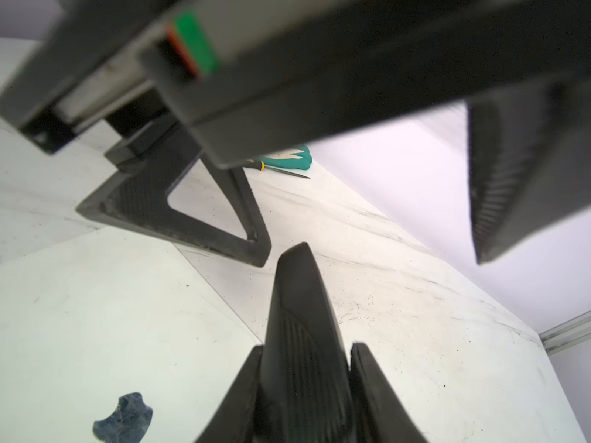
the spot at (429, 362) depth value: 0.354 metres
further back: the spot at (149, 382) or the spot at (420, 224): the spot at (420, 224)
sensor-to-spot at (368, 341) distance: 0.329 metres
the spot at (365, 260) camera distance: 0.441 metres
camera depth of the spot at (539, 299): 0.564 metres
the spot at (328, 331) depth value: 0.082 metres
